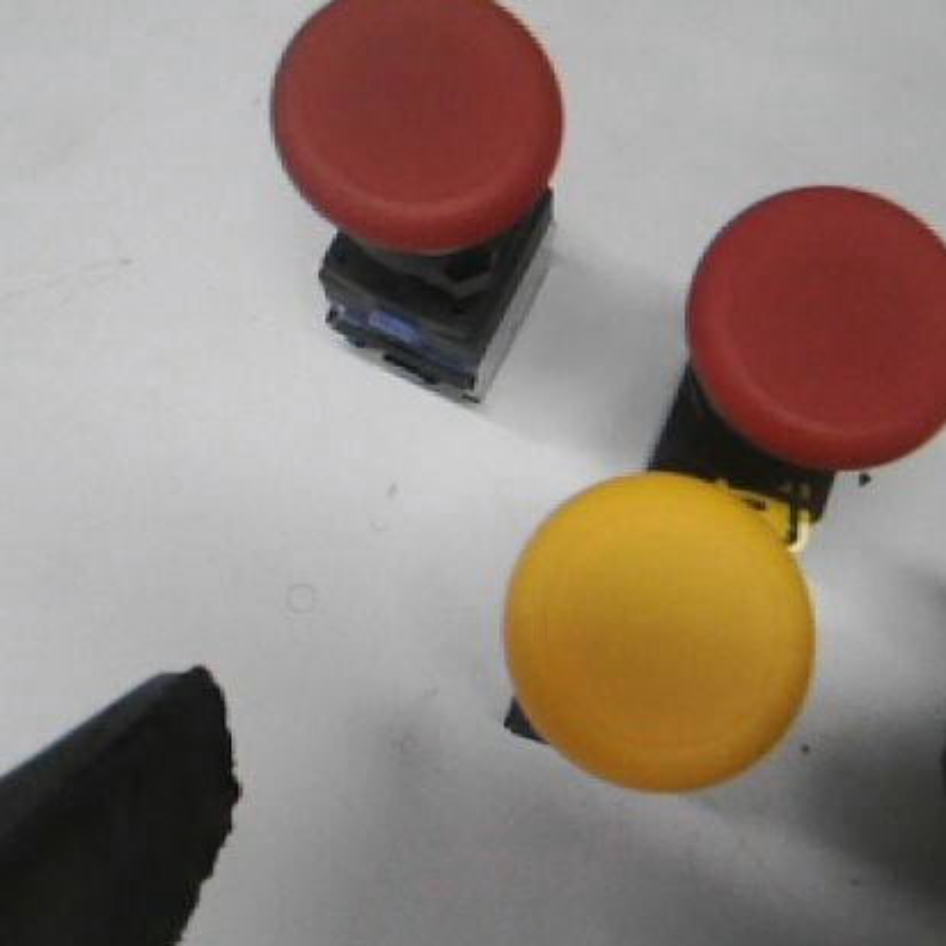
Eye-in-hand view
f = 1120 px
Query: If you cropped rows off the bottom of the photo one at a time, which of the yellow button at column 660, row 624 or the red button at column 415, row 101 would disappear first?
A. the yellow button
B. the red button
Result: A
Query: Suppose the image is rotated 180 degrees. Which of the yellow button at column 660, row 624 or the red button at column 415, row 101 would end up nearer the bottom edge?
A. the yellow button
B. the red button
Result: B
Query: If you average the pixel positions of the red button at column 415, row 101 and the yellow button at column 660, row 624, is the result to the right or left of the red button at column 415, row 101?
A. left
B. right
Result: B
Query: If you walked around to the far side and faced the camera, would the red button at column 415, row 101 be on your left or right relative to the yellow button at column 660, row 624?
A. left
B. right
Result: B
